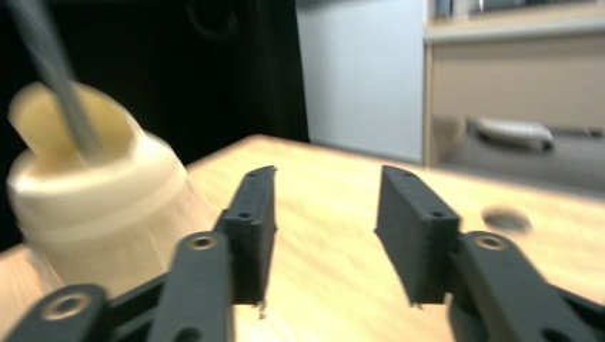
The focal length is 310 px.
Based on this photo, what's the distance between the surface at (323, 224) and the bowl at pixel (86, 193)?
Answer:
about 27.0 centimetres
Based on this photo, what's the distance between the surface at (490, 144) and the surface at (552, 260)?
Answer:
about 174.9 centimetres
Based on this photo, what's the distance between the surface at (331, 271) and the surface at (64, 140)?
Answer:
about 27.9 centimetres
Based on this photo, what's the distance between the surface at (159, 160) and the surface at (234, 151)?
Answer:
about 45.0 centimetres
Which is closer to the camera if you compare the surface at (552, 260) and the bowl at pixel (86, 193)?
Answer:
the bowl at pixel (86, 193)
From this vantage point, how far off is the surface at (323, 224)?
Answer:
about 41.2 centimetres
